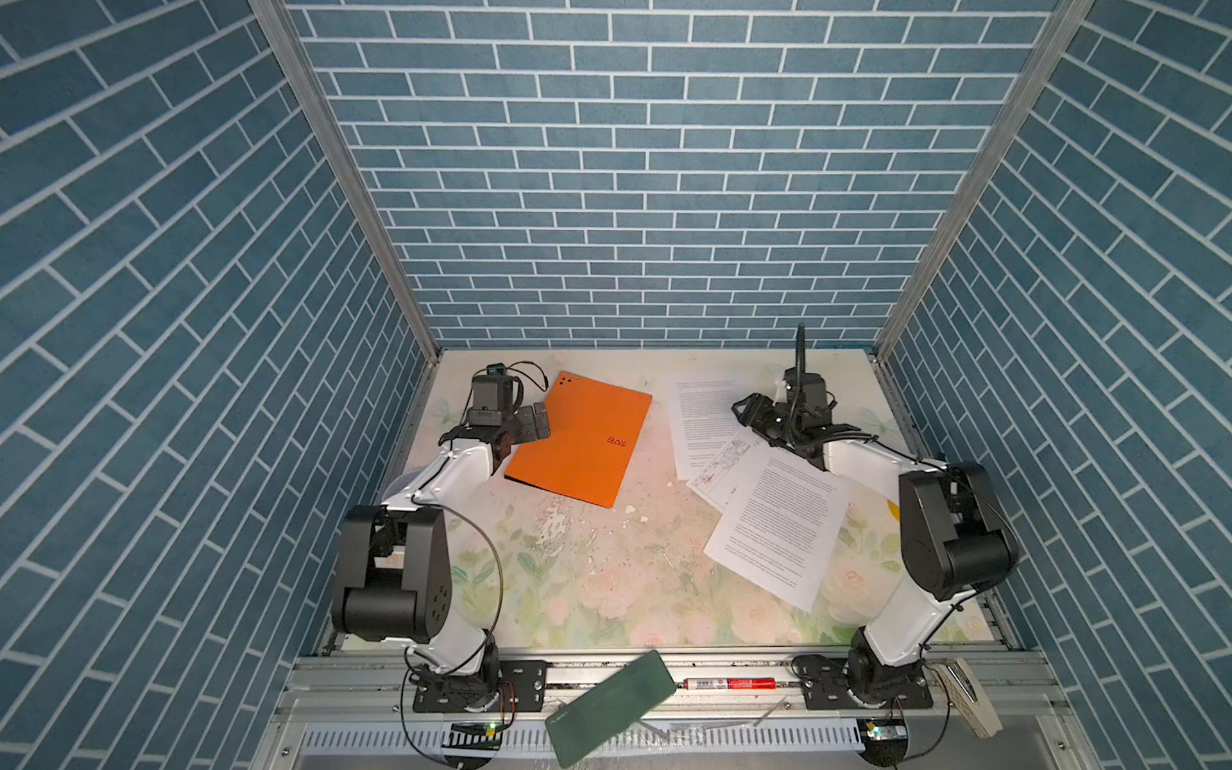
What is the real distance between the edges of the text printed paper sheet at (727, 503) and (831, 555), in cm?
21.6
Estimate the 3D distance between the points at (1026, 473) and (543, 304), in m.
1.040
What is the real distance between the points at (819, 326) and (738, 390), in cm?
28.8
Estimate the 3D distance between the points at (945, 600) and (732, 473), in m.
0.518
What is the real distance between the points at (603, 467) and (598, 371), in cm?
28.0
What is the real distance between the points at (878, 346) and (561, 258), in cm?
86.4
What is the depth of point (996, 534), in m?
0.501
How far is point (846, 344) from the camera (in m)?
1.283
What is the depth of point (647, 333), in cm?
124.1
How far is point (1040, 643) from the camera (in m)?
0.793
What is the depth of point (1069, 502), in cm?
73.2
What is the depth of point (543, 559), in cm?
88.8
